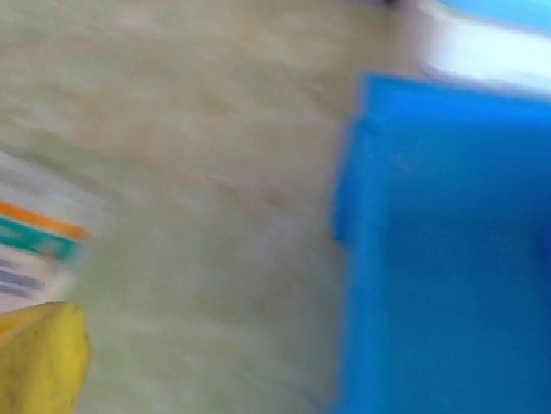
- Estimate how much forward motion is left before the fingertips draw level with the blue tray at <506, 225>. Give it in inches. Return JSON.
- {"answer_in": 8.5}
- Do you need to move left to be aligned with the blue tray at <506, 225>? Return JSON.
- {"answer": false}
